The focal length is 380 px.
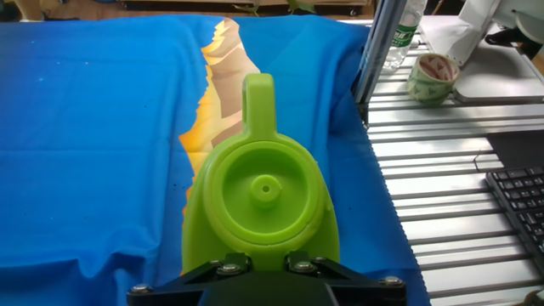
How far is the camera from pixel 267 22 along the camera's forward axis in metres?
0.905

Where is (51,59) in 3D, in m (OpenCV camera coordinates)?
(-0.444, -0.179, 0.768)

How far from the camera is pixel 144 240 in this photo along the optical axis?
0.514 m

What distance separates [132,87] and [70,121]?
0.408ft

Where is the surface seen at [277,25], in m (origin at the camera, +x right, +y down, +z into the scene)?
(0.007, -0.289, 0.899)

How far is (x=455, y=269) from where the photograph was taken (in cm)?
56.3

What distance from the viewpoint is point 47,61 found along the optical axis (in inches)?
30.05

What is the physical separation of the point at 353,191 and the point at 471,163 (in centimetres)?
23.4

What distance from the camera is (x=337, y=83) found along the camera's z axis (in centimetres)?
75.0

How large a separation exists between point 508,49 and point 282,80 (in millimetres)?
551

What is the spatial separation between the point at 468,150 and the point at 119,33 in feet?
2.451

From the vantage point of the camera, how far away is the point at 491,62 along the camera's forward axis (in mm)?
862

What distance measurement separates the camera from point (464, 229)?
1.986 ft

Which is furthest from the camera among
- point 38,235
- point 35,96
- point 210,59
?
point 210,59

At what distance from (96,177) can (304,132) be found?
353 mm

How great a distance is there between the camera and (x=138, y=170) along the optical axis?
62.1 cm

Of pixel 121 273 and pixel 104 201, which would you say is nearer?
pixel 121 273

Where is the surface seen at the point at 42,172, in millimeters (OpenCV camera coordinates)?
(-366, 36, 608)

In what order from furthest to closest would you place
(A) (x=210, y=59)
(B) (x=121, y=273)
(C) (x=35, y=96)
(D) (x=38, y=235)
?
(A) (x=210, y=59) > (C) (x=35, y=96) > (D) (x=38, y=235) > (B) (x=121, y=273)

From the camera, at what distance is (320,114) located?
2.290 ft

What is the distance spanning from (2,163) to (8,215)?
10.1 centimetres

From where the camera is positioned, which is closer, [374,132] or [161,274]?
[161,274]

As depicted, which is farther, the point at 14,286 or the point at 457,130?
the point at 457,130
